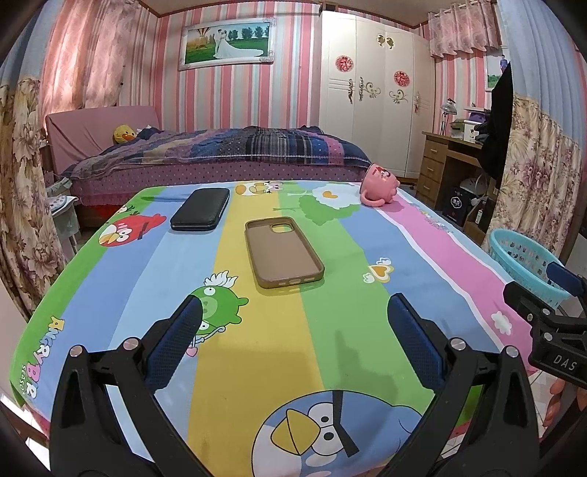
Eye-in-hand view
Prompt: How far away from the viewer does the phone case at (283, 252) sit?
Response: It's 28.6 cm away.

Prompt: I'd like to know which is nearer the camera: pixel (160, 332) or pixel (174, 72).
Response: I'd say pixel (160, 332).

Prompt: Can you tell how far pixel (122, 204) is from the camera?
Response: 112.9 cm, roughly.

Prompt: For the log: distance between the phone case at (283, 252) and pixel (203, 324)?
Response: ~13.7 cm

Prompt: Which is closest to the camera between pixel (428, 349) and pixel (153, 88)?
Response: The closer one is pixel (428, 349).

